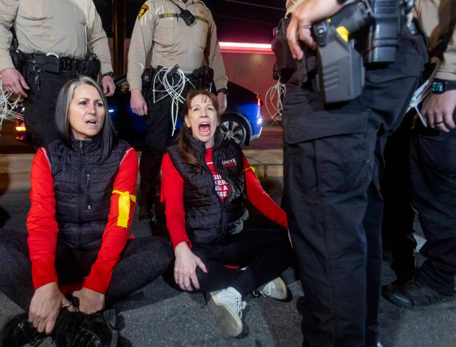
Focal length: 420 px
Is the red long-sleeve shirt near <50, 227> located more distant from the camera compared to the black uniform pants near <399, 198>?
Options: No | Yes
Answer: No
Point <150, 108> — depth?
Options: 0.55 metres | 1.11 metres | 2.27 metres
Answer: 2.27 metres
What's the distance to the black puffer vest near <205, 193> from the camera position?
Options: 1.68 metres | 2.82 metres | 4.74 metres
Answer: 1.68 metres
Say whether the black leggings near <243, 254> sits closer to the lens than the white sneaker near <227, 309> does.
Options: No | Yes
Answer: No
Estimate the distance that separates the white sneaker near <227, 309> and the bundle of white flex cuffs near <424, 90>.
Options: 0.63 metres | 0.25 metres | 0.39 metres | 1.01 metres
Answer: 1.01 metres
How far back is point <231, 251> relative to point <329, 245>, as seen by the camera?
Options: 1.28 metres | 2.62 metres | 0.30 metres | 0.62 metres
Answer: 0.62 metres
